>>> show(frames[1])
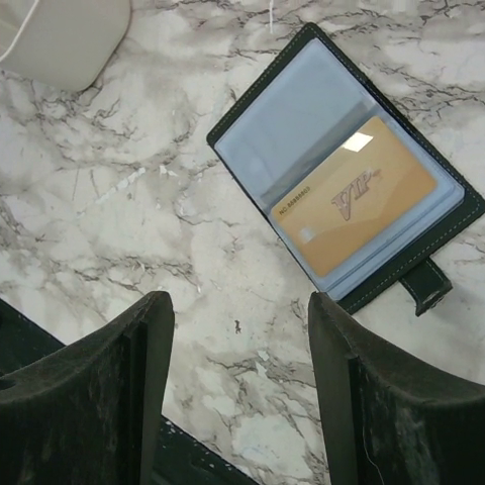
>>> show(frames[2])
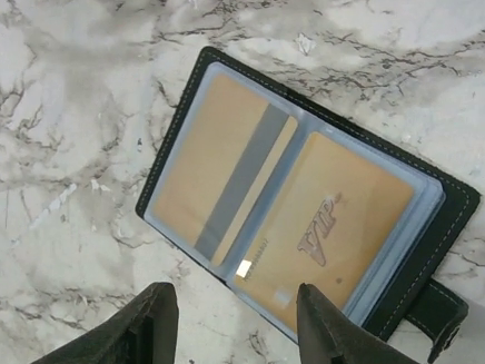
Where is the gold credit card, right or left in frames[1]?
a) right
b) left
a

